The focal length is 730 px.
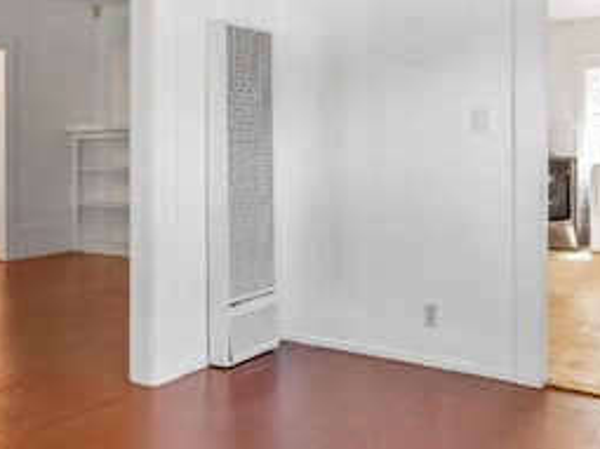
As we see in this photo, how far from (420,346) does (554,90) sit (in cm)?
589

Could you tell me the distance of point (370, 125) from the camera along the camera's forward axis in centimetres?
383

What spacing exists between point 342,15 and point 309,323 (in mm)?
1734

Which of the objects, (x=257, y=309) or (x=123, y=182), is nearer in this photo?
(x=257, y=309)

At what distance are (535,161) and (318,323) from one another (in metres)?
1.54

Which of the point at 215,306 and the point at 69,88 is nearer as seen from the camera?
the point at 215,306

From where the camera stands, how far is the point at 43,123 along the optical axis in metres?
7.49

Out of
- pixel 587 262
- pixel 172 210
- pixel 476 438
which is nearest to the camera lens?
pixel 476 438

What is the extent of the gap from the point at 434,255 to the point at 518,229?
1.55 feet

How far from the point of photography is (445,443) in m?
2.80

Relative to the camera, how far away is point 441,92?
3.58 m

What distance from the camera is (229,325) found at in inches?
147

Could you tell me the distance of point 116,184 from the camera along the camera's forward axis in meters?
7.88

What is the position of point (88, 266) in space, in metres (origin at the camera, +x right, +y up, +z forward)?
(-1.99, -0.38, 7.00)

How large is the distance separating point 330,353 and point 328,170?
996mm

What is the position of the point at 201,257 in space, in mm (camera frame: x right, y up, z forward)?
(-489, -154, 3686)

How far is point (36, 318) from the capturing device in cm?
491

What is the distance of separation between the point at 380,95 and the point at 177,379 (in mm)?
1750

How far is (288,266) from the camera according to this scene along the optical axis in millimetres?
4205

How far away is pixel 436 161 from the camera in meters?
3.64

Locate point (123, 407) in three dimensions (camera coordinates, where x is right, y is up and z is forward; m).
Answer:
(-0.75, -0.77, 3.22)

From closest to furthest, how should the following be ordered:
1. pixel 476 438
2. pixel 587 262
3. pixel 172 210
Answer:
pixel 476 438 → pixel 172 210 → pixel 587 262

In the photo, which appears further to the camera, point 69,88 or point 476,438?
point 69,88
